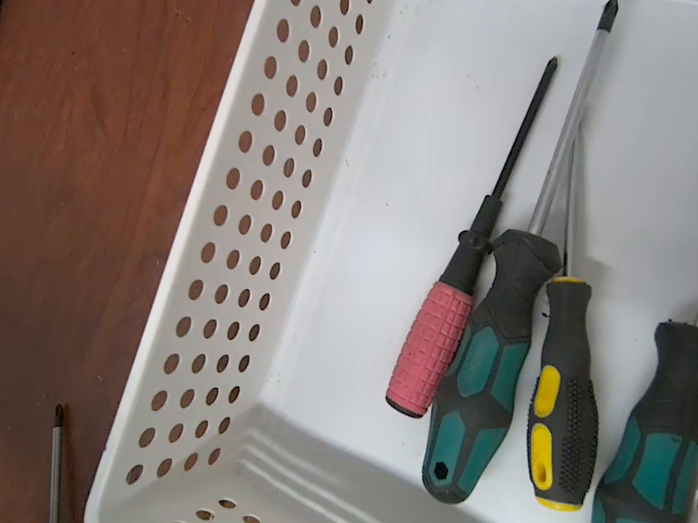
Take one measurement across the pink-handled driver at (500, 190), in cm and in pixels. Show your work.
Real span ~ 15.9 cm
Edge pixels: (401, 411), (557, 65)
Span in the image = sqrt((557 - 401)**2 + (411 - 65)**2) = 380 px
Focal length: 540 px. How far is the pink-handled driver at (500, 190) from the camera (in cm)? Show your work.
Distance from the camera = focal length * real span / span in the image = 540 * 15.9 / 380 = 22.6 cm
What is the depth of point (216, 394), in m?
0.248
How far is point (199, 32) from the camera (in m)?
0.327
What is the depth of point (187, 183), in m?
0.314
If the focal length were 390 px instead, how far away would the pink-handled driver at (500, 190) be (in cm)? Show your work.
Distance from the camera = focal length * real span / span in the image = 390 * 15.9 / 380 = 16.3 cm
